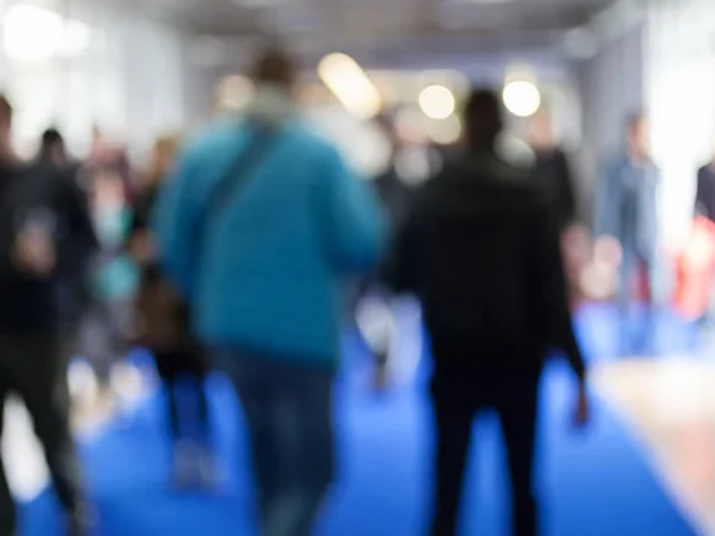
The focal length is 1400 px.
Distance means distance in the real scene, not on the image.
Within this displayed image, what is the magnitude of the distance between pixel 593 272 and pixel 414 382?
21.6 ft

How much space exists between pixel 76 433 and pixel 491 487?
2579 mm

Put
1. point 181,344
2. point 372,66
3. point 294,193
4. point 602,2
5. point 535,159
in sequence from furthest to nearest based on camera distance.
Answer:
1. point 372,66
2. point 602,2
3. point 535,159
4. point 181,344
5. point 294,193

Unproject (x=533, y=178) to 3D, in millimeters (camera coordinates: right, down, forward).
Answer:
(489, -249, 3879)

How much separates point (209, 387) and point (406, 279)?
5.31m

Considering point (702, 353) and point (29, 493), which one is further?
point (702, 353)

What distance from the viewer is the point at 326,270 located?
3.64 metres

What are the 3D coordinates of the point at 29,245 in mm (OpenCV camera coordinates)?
(-1016, -69, 4305)

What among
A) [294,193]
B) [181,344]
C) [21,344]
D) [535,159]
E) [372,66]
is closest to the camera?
[294,193]

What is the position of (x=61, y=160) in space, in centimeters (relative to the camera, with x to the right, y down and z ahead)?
(-144, -52, 677)

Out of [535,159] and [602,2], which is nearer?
[535,159]

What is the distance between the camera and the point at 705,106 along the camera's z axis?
13678mm

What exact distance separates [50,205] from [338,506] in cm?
210

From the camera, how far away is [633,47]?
16.4 m

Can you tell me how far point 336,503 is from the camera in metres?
6.00

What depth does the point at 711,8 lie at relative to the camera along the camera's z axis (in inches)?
520

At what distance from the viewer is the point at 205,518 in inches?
223

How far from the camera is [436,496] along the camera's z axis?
12.6ft

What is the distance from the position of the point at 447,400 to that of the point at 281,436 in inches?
18.6

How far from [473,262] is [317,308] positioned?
17.8 inches

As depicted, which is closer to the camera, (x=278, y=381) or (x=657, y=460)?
(x=278, y=381)

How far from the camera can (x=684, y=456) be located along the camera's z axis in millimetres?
7064

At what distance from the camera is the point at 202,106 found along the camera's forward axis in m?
20.9
